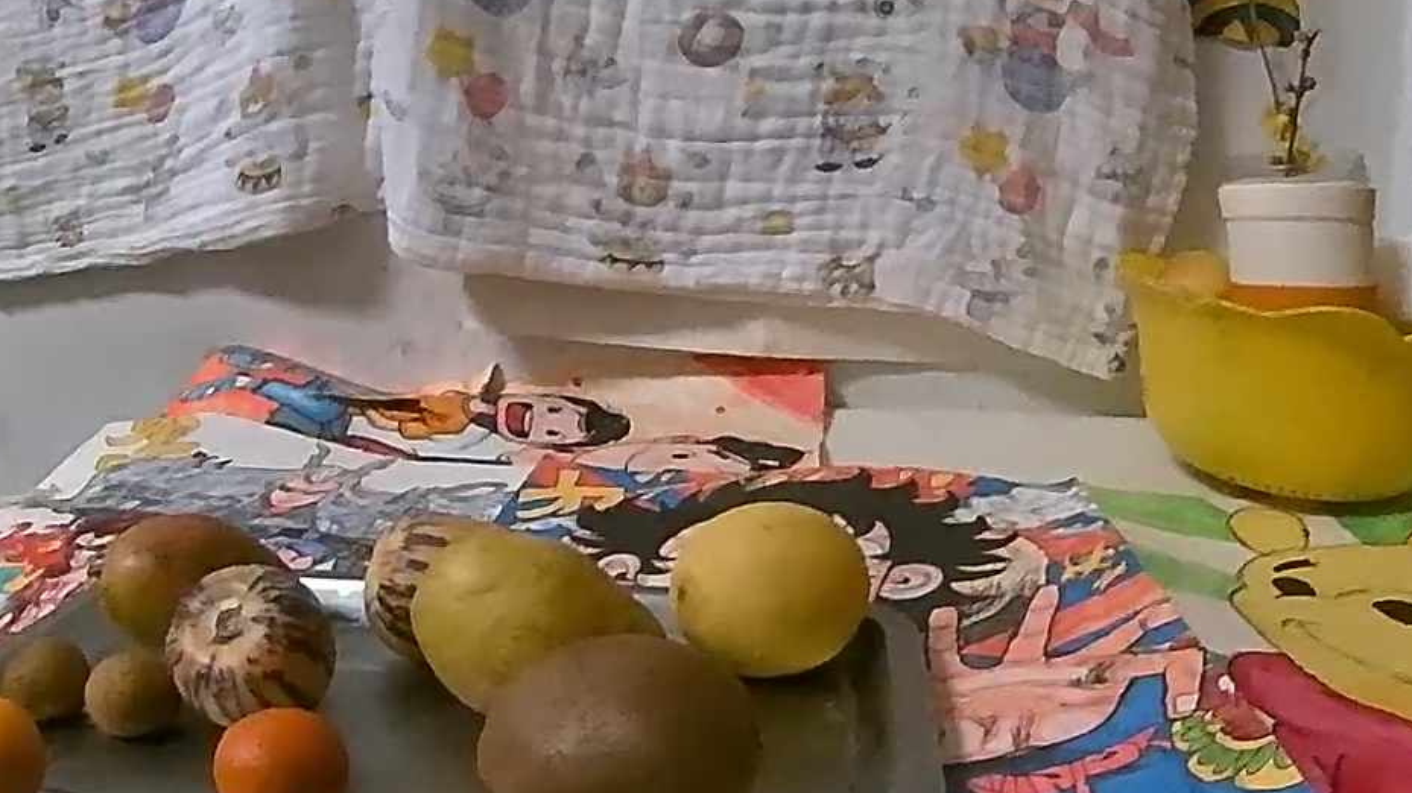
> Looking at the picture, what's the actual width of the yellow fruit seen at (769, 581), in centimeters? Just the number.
5.9
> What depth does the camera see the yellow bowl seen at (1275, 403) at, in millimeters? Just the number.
450
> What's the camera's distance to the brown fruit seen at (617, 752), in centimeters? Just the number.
24.1
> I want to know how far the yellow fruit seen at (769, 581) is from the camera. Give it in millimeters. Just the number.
333
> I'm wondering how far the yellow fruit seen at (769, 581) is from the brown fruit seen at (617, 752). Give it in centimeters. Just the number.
10.8
